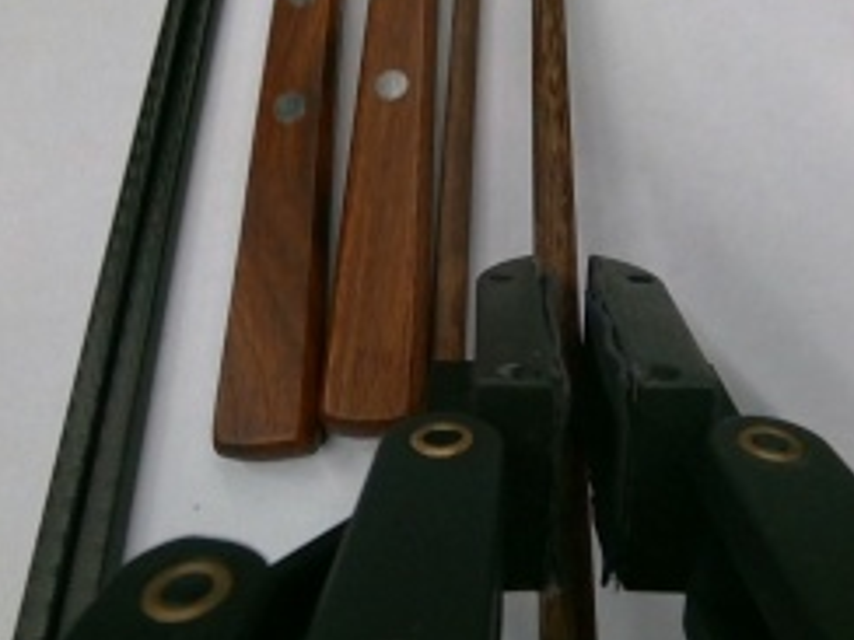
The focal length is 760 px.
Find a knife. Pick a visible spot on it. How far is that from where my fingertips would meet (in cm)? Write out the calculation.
Where the fingertips would meet: at (545, 307), depth ≈ 11.2 cm
Knife: at (379, 288), depth ≈ 12.2 cm
Forward = object depth − fingertip depth = 12.2 − 11.2 = 1.0 cm
Right of the fingertips ≈ -2.6 cm
Down from the fingertips ≈ -0.2 cm
Total distance = √(forward² + right² + down²) = √(1.0² + (-2.6)² + (-0.2)²) = 2.8 cm
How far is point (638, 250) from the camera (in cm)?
13.4
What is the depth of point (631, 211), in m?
0.137
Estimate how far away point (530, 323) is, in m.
0.081
